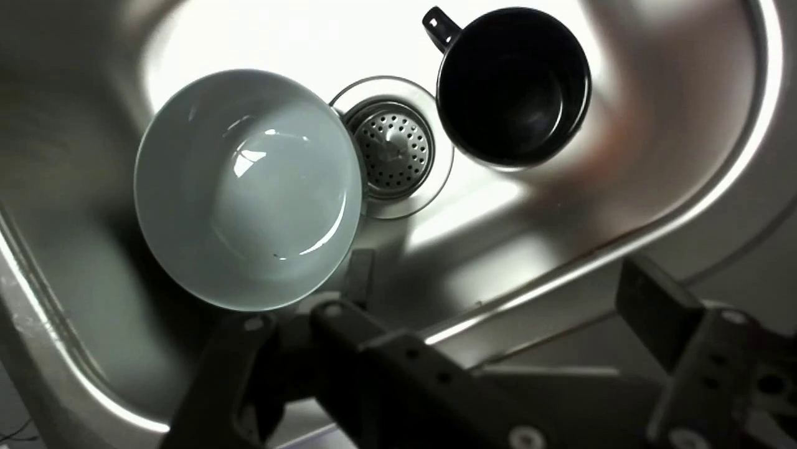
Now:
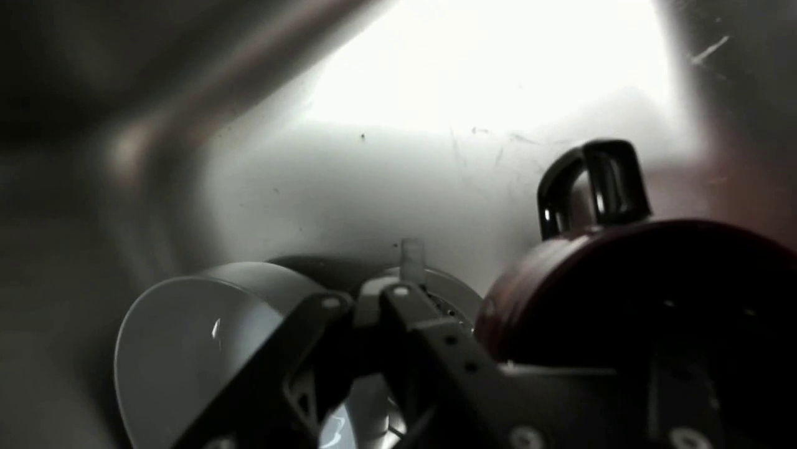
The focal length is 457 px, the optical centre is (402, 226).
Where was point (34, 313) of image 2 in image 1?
[50, 141]
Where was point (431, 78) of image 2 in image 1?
out of view
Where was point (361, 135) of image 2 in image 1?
out of view
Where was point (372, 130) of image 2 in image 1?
out of view
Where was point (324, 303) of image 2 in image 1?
on the gripper
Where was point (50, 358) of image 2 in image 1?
[65, 178]
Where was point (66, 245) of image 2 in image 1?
[71, 96]
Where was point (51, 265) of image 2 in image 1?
[61, 108]
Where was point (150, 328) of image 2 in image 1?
[162, 144]
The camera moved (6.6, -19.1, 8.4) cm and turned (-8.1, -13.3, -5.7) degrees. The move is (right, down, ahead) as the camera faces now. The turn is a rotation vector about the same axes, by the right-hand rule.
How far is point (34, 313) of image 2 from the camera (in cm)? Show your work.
Match in image 1: (50, 141)
Lens distortion: small
Corrected for the turn = (50, 141) rotated by (8.1, 13.3, 5.7) degrees = (198, 61)
Shift in y = 61 − 313 = -252 px
Pixels from centre = 61 − 226 = -165 px
Depth = (focal length × move down − pixels from centre × move ahead) / shift = (457 × (-19.1) − (-165) × 8.4) / (-252) = (-8728.7 − (-1386)) / (-252) = -7342.7 / (-252) = 29.1 cm
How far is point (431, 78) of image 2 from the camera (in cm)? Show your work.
Match in image 1: out of view, so can't triangulate
Estimated depth ≈ 23.5 cm
